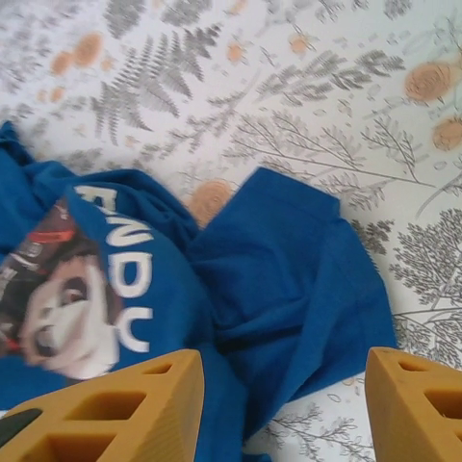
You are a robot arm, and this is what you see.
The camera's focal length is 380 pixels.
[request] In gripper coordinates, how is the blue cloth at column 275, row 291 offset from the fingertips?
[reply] left: 0.5 centimetres, down: 7.3 centimetres, forward: 13.5 centimetres
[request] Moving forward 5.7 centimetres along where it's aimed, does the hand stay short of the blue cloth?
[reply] yes
